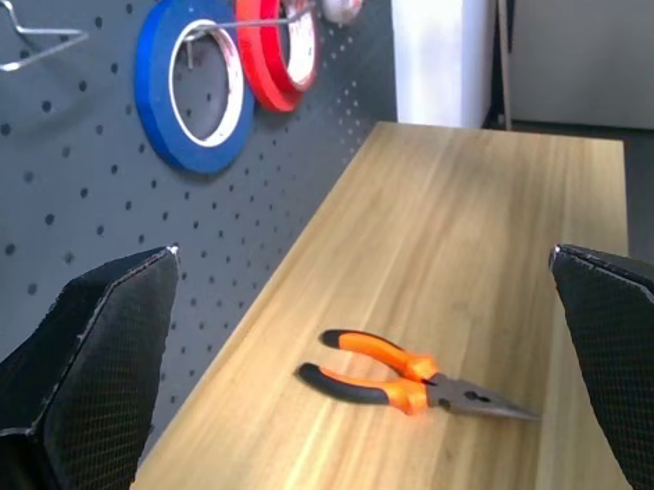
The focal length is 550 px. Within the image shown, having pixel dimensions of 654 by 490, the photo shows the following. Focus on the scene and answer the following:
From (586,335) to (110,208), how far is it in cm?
25.7

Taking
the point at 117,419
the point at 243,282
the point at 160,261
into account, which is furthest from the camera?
the point at 243,282

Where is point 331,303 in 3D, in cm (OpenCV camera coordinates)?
(0.3, 4.7, 45.2)

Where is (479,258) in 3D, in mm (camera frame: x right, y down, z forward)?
(131, 12, 478)

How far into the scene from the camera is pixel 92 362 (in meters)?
0.07

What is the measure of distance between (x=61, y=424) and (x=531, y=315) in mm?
408

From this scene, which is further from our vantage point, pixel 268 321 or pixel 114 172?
pixel 268 321

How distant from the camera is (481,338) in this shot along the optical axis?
410 mm

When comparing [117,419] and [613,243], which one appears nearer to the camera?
[117,419]

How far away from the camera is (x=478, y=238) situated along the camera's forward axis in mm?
500

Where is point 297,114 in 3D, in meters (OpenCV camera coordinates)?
(-0.026, -0.117, 0.485)

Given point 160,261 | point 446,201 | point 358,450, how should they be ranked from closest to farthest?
point 160,261 < point 358,450 < point 446,201

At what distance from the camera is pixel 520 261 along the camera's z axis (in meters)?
0.47

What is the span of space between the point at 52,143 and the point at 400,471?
0.873 feet

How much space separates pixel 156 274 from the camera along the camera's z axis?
9.3 cm

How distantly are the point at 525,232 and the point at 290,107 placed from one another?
0.24 meters

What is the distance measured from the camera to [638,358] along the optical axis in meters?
0.08

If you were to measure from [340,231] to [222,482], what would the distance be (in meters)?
0.26

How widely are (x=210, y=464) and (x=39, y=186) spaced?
0.20 metres

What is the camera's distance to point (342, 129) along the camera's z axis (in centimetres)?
59.5

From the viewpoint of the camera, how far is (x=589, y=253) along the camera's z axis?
9.7 cm

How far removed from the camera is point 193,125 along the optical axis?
0.34 metres

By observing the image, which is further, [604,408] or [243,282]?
[243,282]
